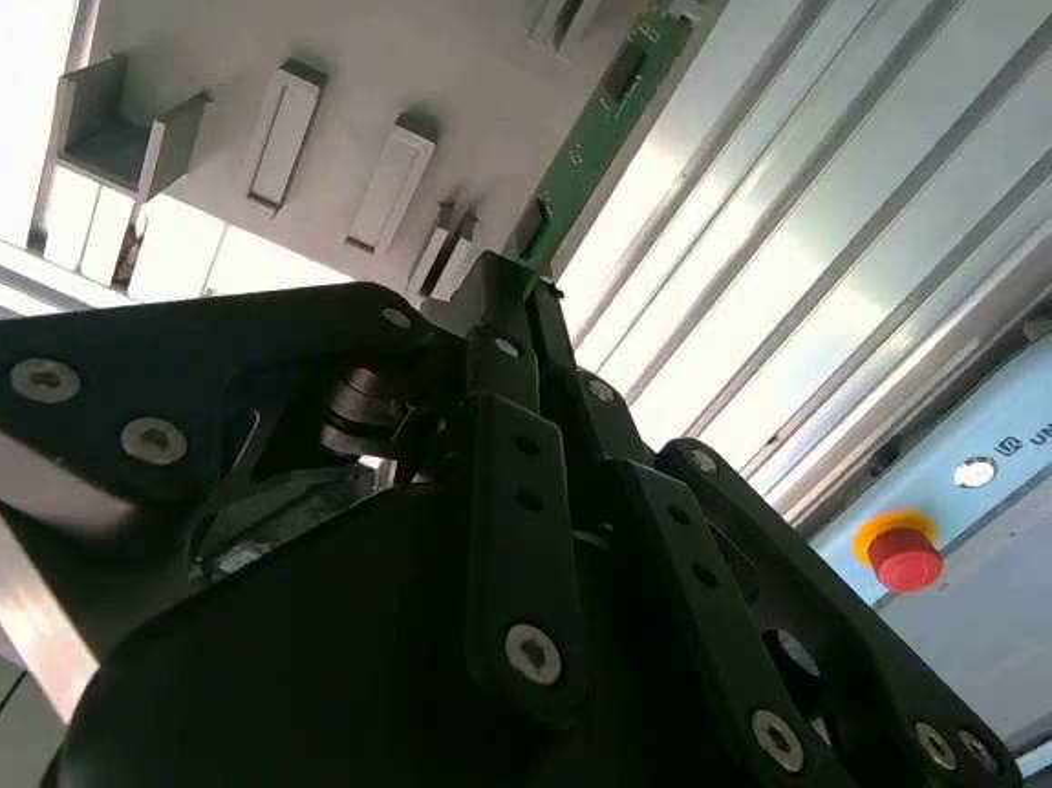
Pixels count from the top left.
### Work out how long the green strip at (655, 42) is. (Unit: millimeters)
approx. 62 millimetres

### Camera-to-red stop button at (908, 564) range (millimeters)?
approx. 321 millimetres

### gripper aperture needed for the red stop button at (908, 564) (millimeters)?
approx. 26 millimetres

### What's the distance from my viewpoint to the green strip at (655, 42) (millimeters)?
approx. 157 millimetres

